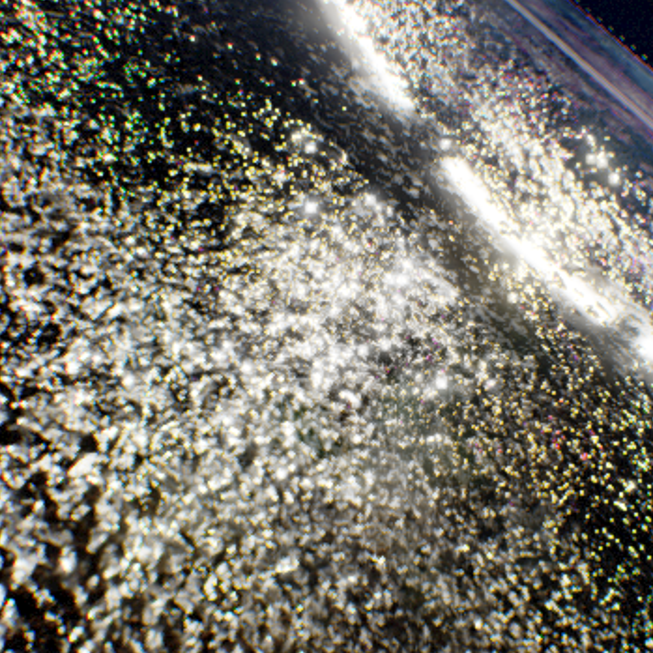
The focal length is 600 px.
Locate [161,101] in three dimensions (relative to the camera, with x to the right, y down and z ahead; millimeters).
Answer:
(-294, -409, 1165)

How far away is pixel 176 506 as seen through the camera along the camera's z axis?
62 cm

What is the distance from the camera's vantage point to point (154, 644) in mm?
520

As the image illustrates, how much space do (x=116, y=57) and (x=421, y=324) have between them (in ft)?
2.50

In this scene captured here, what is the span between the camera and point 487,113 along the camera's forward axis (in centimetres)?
232

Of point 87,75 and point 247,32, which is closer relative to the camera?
point 87,75

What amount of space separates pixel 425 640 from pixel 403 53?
2.17m

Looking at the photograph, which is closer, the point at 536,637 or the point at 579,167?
the point at 536,637

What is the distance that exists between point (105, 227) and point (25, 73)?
0.35 meters

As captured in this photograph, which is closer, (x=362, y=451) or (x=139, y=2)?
(x=362, y=451)

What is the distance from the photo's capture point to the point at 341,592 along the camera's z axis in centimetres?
63

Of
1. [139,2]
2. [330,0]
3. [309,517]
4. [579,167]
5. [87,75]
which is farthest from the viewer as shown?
[579,167]

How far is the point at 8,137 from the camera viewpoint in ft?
2.94

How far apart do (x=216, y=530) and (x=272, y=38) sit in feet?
4.79

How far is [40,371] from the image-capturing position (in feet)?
2.16

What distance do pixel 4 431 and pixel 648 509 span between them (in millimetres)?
975

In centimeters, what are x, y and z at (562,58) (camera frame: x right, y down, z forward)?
(194, -217, 477)

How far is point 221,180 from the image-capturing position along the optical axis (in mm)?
1075

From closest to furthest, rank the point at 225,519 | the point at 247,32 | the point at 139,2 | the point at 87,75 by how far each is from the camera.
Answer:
the point at 225,519 < the point at 87,75 < the point at 139,2 < the point at 247,32

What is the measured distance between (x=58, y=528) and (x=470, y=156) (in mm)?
1629

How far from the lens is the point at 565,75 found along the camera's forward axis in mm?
4210

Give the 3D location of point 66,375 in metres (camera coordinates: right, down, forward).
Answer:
(-0.27, 0.05, 0.67)

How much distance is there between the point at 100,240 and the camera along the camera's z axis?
836 millimetres
